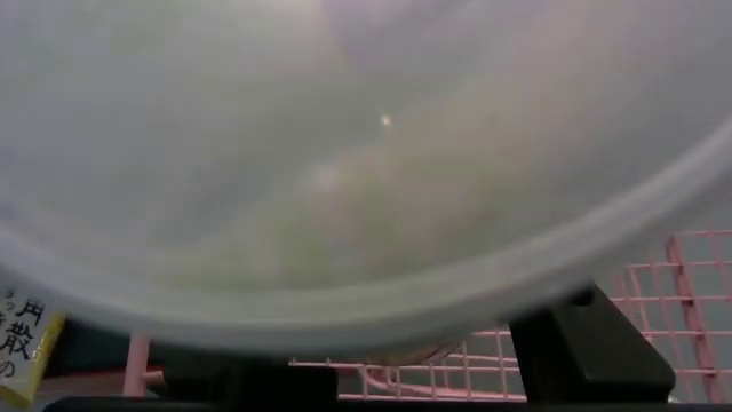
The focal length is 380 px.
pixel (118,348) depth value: 0.414 meters
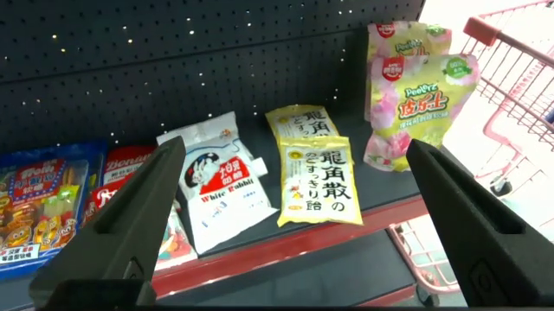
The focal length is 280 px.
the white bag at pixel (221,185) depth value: 0.460 meters
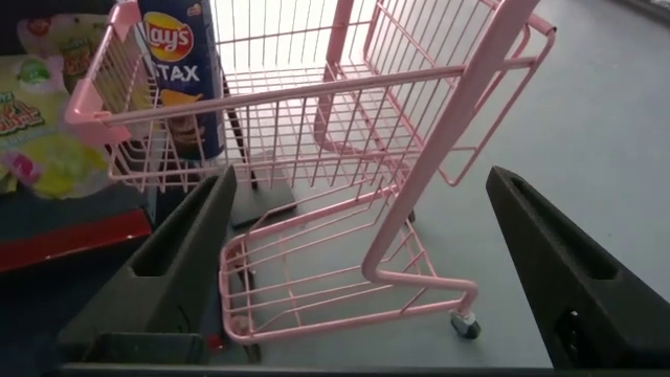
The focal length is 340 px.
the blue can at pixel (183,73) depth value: 0.362 meters
